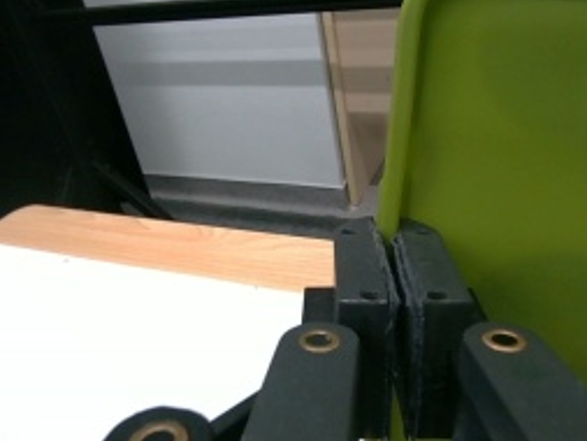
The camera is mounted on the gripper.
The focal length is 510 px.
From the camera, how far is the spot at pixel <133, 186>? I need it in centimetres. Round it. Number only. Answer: 159
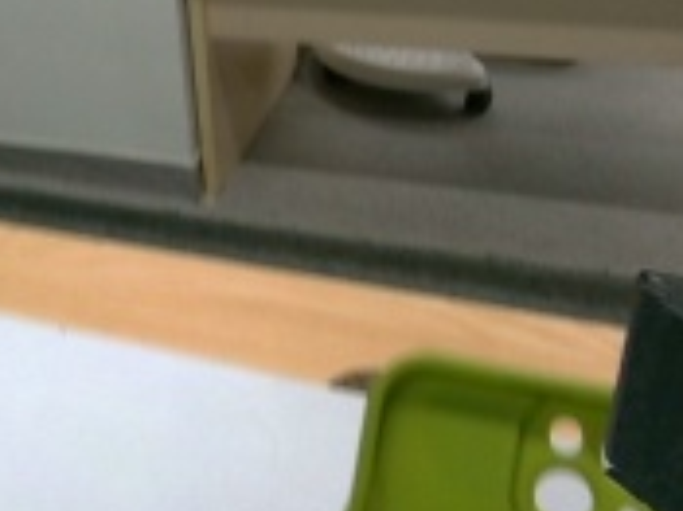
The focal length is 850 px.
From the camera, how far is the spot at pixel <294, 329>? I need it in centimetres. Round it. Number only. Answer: 43
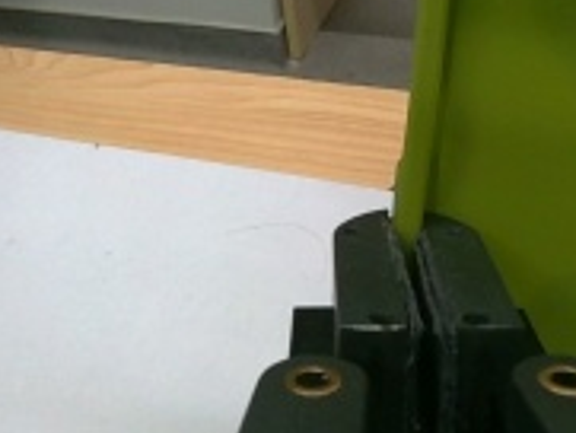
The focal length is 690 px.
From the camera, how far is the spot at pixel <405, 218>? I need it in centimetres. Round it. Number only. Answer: 10
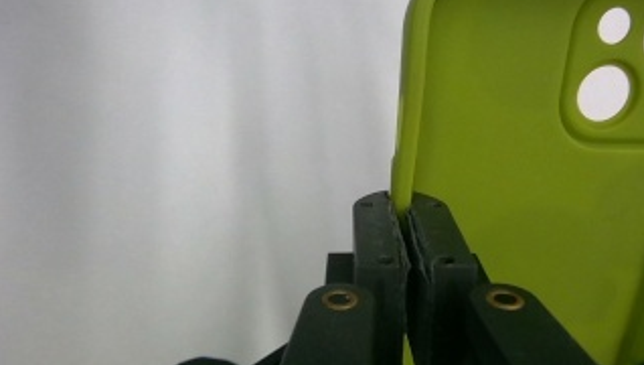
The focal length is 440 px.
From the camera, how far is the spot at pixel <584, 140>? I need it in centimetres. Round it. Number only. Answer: 9
